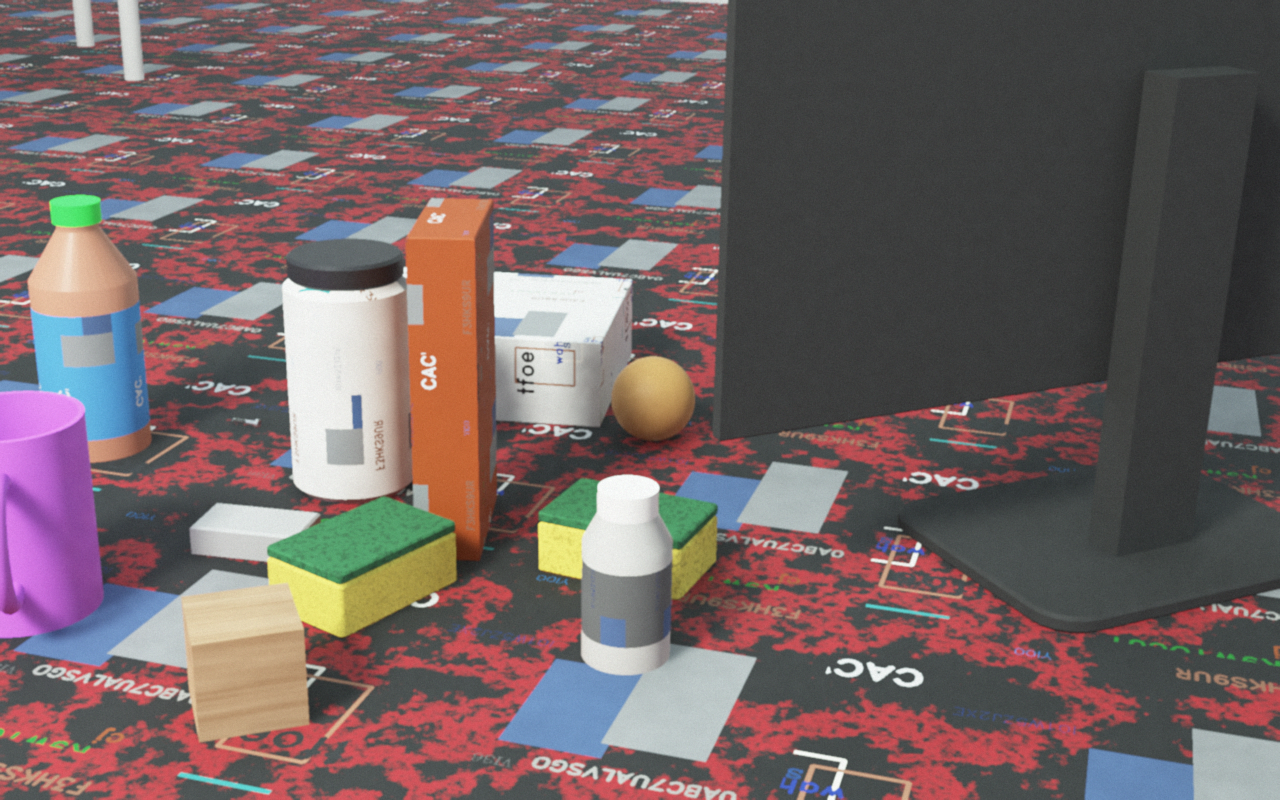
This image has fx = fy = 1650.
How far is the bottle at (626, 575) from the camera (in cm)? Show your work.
Physical span ≈ 9.9 cm
Opposite edges: (625, 674), (628, 476)
Apparent span = √((628 − 625)² + (674 − 476)²) = 198 px
Distance from the camera = focal length × physical span / apparent span = 1650 × 9.9 / 198 = 82.5 cm
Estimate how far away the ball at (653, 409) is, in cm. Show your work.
Physical span ≈ 5.5 cm
Opposite edges: (653, 357), (653, 440)
Apparent span = 440 − 357 = 83 px
Distance from the camera = focal length × physical span / apparent span = 1650 × 5.5 / 83 = 109.3 cm
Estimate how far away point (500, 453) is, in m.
1.092
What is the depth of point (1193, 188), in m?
0.870
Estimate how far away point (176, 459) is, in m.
1.072
